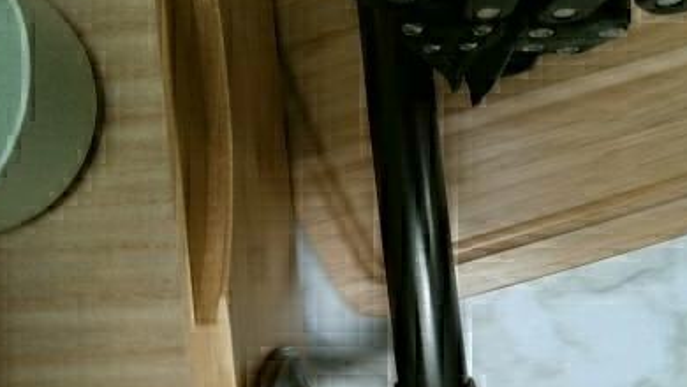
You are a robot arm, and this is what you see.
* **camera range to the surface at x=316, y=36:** 24.7 centimetres
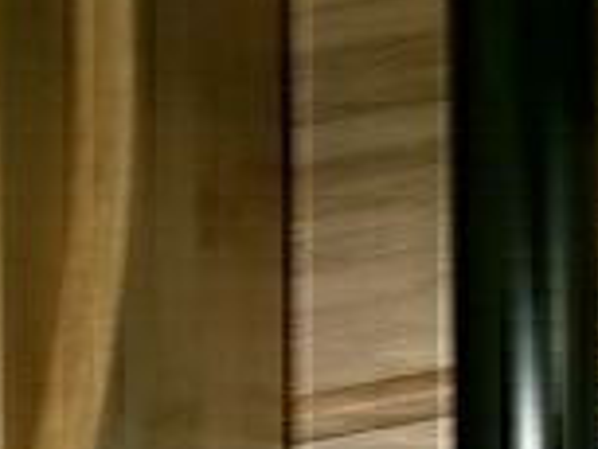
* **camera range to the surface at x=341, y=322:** 24.3 centimetres
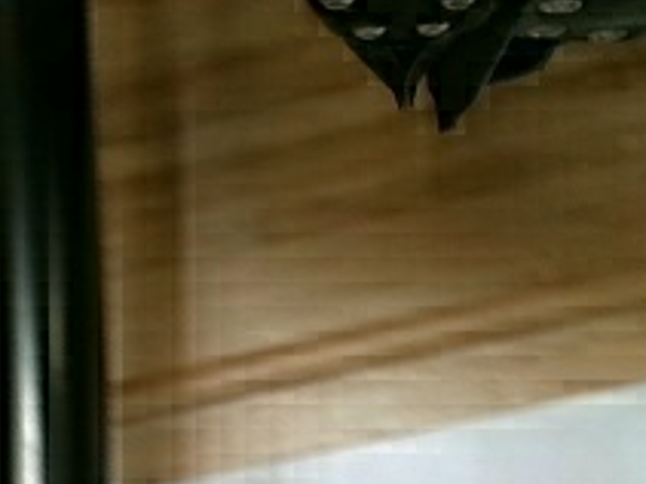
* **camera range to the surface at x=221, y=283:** 21.3 centimetres
